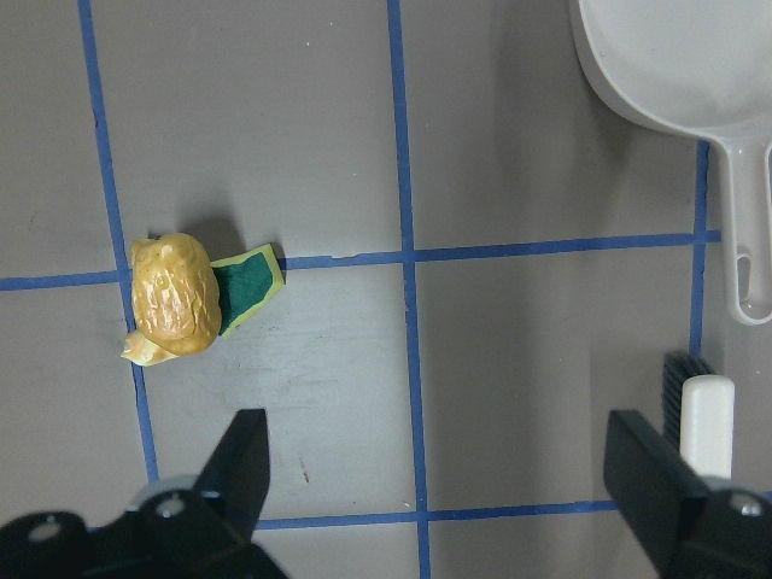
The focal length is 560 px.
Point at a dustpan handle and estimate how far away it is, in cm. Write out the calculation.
Location: (743, 159)
Edge pixels: (741, 140), (749, 324)
Span in the image = sqrt((749 - 741)**2 + (324 - 140)**2) = 184 px
Actual span ~ 12.6 cm
Distance from the camera = focal length * actual span / span in the image = 560 * 12.6 / 184 = 38.3 cm
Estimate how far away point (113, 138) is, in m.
0.452
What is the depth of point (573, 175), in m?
0.455
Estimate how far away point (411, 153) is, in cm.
45.2
